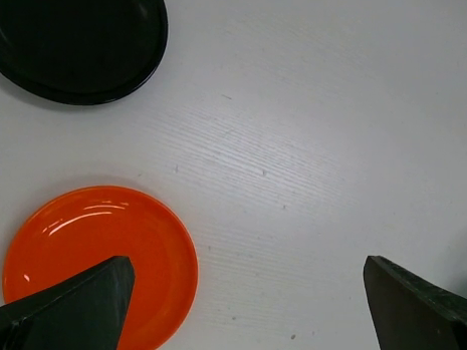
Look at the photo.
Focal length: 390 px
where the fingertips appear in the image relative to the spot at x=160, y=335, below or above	Above.
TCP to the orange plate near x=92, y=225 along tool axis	12.4 cm.
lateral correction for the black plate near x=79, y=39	Left by 14.5 cm.
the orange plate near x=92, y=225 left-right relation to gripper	Left.
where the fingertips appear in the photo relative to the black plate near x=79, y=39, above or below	Below.
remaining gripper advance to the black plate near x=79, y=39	24.1 cm.
